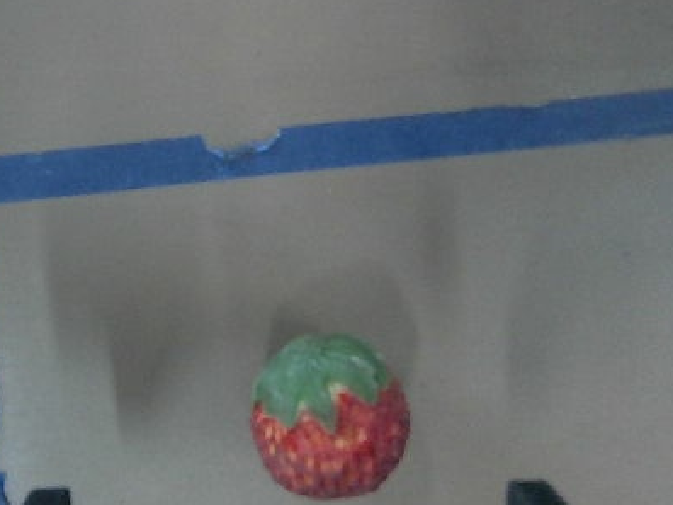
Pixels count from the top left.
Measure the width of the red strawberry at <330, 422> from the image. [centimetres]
3.1 centimeters.

